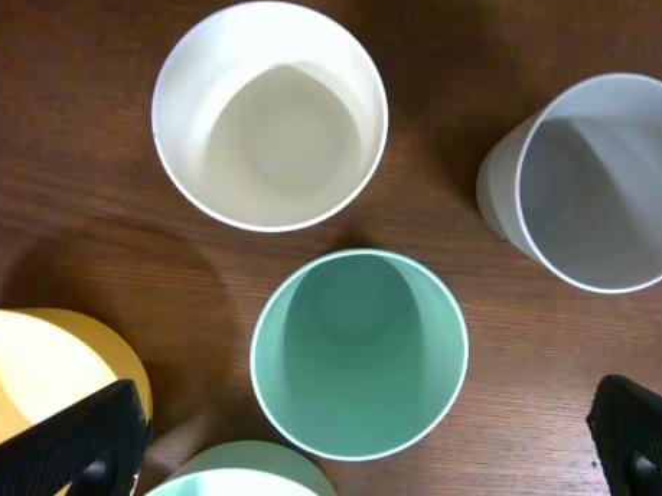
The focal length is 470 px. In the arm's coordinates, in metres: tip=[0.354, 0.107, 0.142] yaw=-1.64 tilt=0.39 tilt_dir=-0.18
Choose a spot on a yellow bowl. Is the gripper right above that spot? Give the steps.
Yellow bowl: at (7, 365)
Where the gripper would land: (357, 282)
Offset right in the image ≈ -0.180 m
Offset up in the image ≈ -0.045 m
Image right, in the arm's axes = (cos(yaw), sin(yaw)) = (cos(-1.64), sin(-1.64)) = (-0.069, -0.998)
Image up, in the arm's axes = (-sin(yaw), cos(yaw)) = (0.998, -0.069)
Move = offset right × image right + offset up × image up = -0.180 × (-0.069, -0.998) + (-0.045) × (0.998, -0.069) = (-0.032, 0.183) m
Target = tip + move = (0.354, 0.107) + (-0.032, 0.183) = (0.322, 0.290) m
Distance to move = √((-0.032)² + 0.183²) = 0.186 m
Lined up (within 0.02 m)? 0.186 ≥ 0.02, so no
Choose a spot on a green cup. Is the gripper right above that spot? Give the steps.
Green cup: at (361, 336)
Where the gripper would land: (357, 282)
Offset right in the image ≈ 0.002 m
Offset up in the image ≈ -0.030 m
Image right, in the arm's axes = (cos(yaw), sin(yaw)) = (cos(-1.64), sin(-1.64)) = (-0.069, -0.998)
Image up, in the arm's axes = (-sin(yaw), cos(yaw)) = (0.998, -0.069)
Move = offset right × image right + offset up × image up = 0.002 × (-0.069, -0.998) + (-0.030) × (0.998, -0.069) = (-0.030, 0.000) m
Target = tip + move = (0.354, 0.107) + (-0.030, 0.000) = (0.324, 0.107) m
Distance to move = √((-0.030)² + 0.000²) = 0.030 m
Lined up (within 0.02 m)? 0.030 ≥ 0.02, so no
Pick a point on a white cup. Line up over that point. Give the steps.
White cup: at (600, 173)
Where the gripper would land: (357, 282)
Offset right in the image ≈ 0.117 m
Offset up in the image ≈ 0.057 m
Image right, in the arm's axes = (cos(yaw), sin(yaw)) = (cos(-1.64), sin(-1.64)) = (-0.069, -0.998)
Image up, in the arm's axes = (-sin(yaw), cos(yaw)) = (0.998, -0.069)
Move = offset right × image right + offset up × image up = 0.117 × (-0.069, -0.998) + 0.057 × (0.998, -0.069) = (0.049, -0.121) m
Target = tip + move = (0.354, 0.107) + (0.049, -0.121) = (0.403, -0.014) m
Distance to move = √(0.049² + (-0.121)²) = 0.131 m
Already lined up (within 0.02 m)? 0.131 ≥ 0.02, so no
